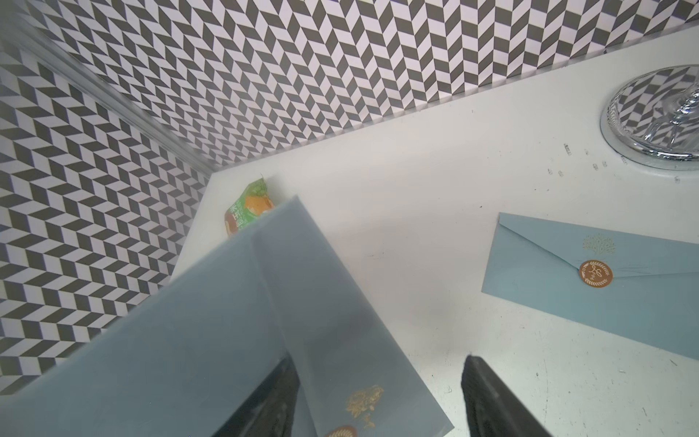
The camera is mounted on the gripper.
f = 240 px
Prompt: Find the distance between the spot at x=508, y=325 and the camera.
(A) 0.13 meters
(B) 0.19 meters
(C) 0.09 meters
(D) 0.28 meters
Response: D

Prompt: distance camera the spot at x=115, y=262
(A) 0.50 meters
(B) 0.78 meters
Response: A

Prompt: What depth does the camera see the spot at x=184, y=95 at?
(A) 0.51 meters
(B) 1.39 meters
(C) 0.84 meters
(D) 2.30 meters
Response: A

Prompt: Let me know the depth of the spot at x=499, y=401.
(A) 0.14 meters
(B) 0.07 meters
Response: B

